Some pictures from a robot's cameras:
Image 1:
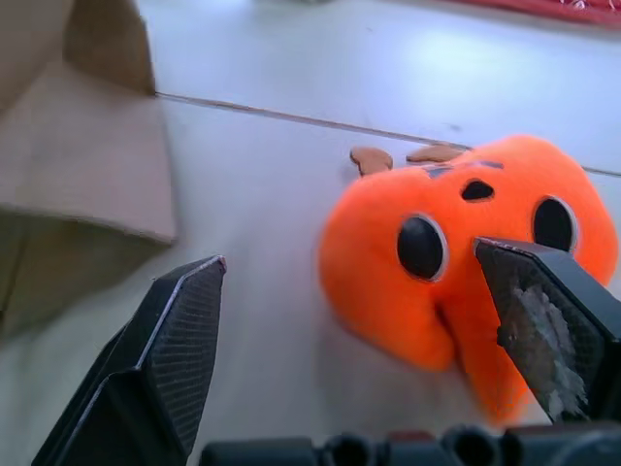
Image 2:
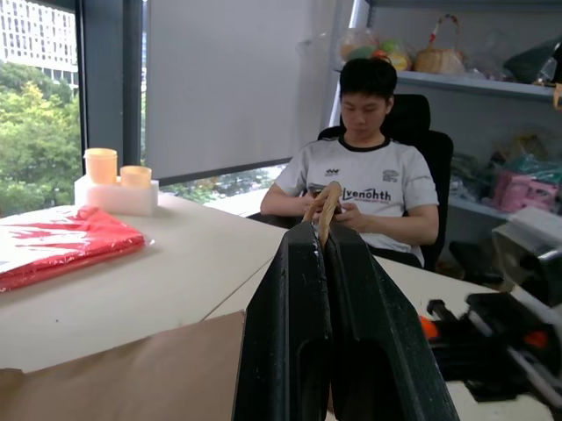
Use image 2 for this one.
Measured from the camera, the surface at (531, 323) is 20 centimetres away.
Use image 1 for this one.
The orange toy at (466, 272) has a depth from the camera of 11 centimetres.
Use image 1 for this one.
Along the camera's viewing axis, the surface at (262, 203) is 16 centimetres out.
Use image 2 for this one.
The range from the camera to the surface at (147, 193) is 70 centimetres.
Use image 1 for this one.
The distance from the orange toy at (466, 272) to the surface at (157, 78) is 21 centimetres.
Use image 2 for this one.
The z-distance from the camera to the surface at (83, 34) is 105 centimetres.
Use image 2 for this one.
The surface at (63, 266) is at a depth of 47 centimetres.
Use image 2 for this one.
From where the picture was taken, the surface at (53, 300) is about 42 centimetres away.
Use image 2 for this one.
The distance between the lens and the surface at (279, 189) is 124 centimetres.
